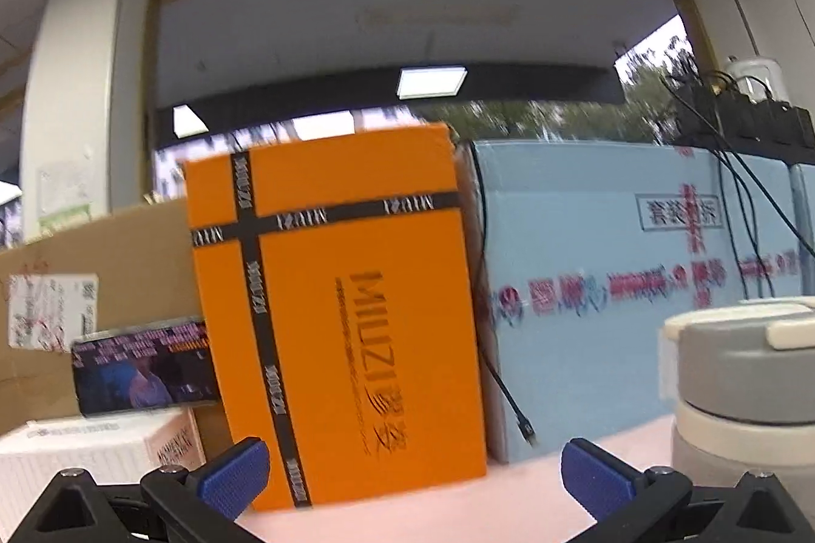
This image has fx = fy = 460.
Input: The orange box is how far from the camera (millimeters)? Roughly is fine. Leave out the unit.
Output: 329
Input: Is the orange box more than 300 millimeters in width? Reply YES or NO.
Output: NO.
